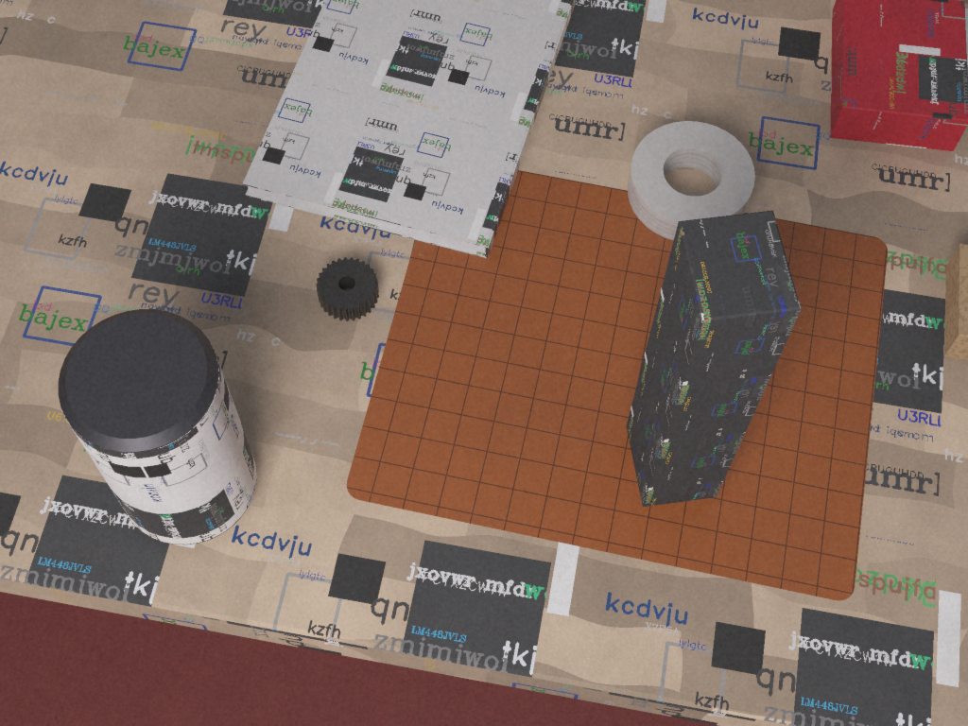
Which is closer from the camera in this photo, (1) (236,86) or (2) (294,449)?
(2) (294,449)

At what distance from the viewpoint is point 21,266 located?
72.2 cm

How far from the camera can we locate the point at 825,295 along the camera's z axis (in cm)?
71.8

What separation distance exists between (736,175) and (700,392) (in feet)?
0.714

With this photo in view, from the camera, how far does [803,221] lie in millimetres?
740

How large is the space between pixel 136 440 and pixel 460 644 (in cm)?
18.5

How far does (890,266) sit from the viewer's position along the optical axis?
72.8cm

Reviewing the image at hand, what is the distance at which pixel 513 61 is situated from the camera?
2.531 ft

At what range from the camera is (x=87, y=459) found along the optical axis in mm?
673

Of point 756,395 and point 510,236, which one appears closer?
point 756,395

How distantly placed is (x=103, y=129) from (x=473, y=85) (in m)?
0.209

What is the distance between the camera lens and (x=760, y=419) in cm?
68.6

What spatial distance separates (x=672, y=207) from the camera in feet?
2.361

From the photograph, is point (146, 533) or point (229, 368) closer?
point (146, 533)

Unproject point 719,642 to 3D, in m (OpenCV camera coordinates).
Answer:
(0.110, 0.131, 0.635)

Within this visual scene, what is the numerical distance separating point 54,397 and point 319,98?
21.9 centimetres

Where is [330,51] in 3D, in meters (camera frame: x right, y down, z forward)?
(-0.088, -0.178, 0.773)

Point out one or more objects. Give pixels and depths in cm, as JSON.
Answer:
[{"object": "gear", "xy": [343, 280], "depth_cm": 71.0}, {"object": "can", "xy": [160, 424], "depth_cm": 54.8}]
